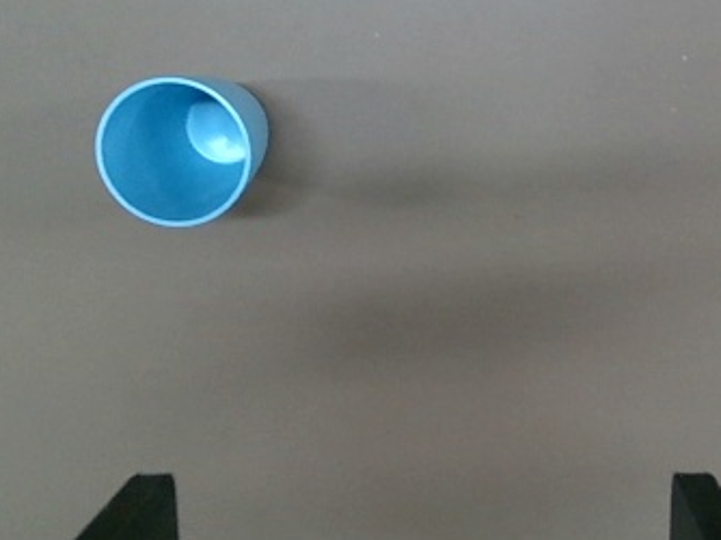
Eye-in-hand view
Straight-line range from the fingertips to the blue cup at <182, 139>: 40.5 centimetres.
